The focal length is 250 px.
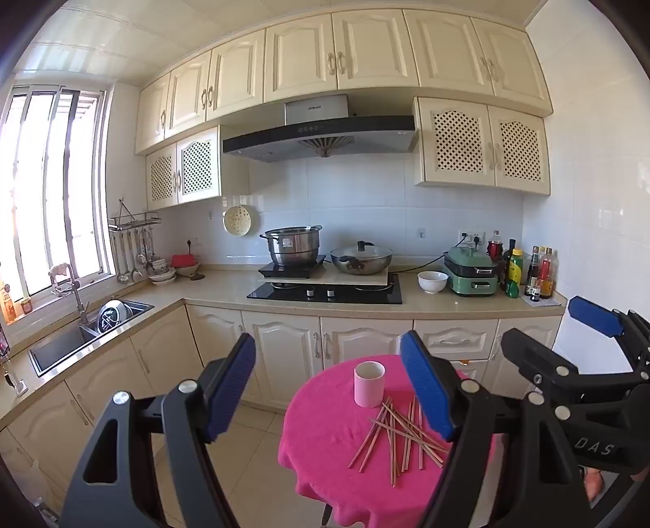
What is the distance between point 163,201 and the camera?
143.7 cm

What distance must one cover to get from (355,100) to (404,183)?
572 mm

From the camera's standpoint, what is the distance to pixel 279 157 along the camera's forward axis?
1.407 metres

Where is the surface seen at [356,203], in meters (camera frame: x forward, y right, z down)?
(1.476, 0.179, -0.415)

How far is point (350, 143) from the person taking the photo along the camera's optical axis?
1.186 metres

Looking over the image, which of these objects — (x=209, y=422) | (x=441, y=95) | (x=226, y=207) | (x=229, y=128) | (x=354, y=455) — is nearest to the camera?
(x=209, y=422)

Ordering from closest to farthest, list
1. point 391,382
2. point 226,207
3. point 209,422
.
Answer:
point 209,422 → point 391,382 → point 226,207

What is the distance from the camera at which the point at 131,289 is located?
135.2 centimetres

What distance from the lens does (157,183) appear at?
141.7cm

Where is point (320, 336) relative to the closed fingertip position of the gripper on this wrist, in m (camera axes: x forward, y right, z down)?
(0.988, -0.032, 0.262)

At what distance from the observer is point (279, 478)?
91.7 cm

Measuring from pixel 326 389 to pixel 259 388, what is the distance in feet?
2.731

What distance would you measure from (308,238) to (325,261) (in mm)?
288

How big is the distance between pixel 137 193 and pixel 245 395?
1.608 m

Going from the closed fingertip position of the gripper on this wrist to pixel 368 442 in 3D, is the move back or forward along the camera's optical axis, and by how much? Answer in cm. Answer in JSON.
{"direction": "forward", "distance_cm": 35.5}

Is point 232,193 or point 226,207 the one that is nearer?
point 232,193

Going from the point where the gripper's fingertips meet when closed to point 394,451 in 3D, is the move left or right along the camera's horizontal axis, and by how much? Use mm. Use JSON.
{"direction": "right", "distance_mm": 152}

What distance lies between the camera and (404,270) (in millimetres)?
1511

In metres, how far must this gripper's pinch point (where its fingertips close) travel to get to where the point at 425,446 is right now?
0.531

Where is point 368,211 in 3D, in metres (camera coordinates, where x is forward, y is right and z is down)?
(1.474, 0.248, -0.367)

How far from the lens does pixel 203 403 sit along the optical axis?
72 millimetres

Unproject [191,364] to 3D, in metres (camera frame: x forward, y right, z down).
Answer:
(1.297, -0.832, 0.567)

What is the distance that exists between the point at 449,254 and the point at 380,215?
0.475m

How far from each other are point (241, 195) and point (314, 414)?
1403mm

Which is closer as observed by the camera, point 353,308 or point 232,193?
point 353,308

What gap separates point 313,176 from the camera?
1.489 meters

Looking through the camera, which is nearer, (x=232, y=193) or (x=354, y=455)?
(x=354, y=455)
